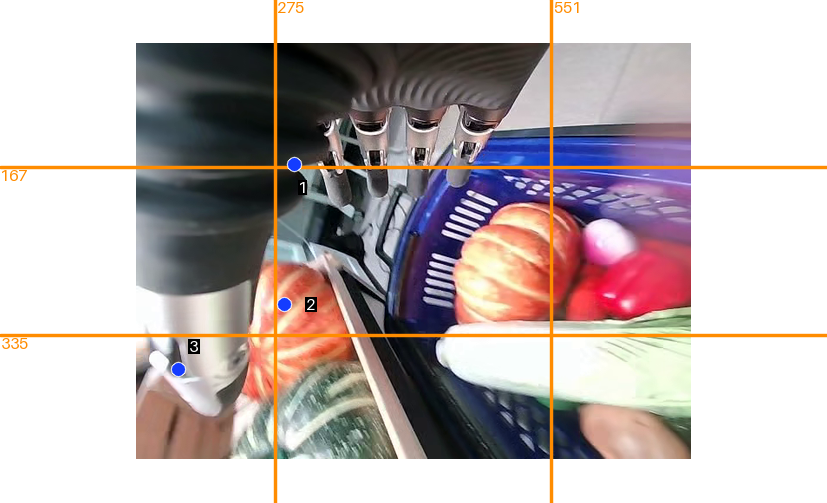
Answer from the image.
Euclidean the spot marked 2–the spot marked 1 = 37.1 cm
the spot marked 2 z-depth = 39.1 cm
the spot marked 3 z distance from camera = 5.9 cm
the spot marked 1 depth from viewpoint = 5.7 cm
